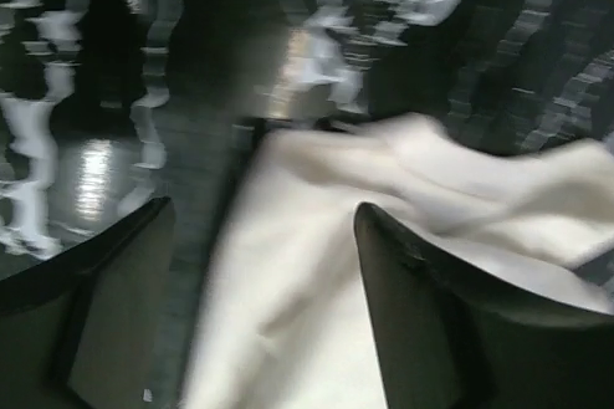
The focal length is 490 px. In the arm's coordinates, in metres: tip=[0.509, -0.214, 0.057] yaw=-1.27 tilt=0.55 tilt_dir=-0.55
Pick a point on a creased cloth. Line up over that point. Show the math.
Creased cloth: at (284, 369)
Going straight down, the gripper lands at: (221, 152)
Offset right in the picture ≈ 0.019 m
Offset up in the picture ≈ -0.113 m
Picture right, in the arm's axes = (cos(yaw), sin(yaw)) = (cos(-1.27), sin(-1.27)) = (0.296, -0.955)
Picture up, in the arm's axes = (-sin(yaw), cos(yaw)) = (0.955, 0.296)
Move = offset right · picture right + offset up · picture up = 0.019 · (0.296, -0.955) + (-0.113) · (0.955, 0.296) = (-0.102, -0.052) m
Target = tip + move = (0.509, -0.214) + (-0.102, -0.052) = (0.407, -0.266) m
Distance to move = √((-0.102)² + (-0.052)²) = 0.114 m
Lined up before moving (within 0.02 m)? 0.114 ≥ 0.02, so no
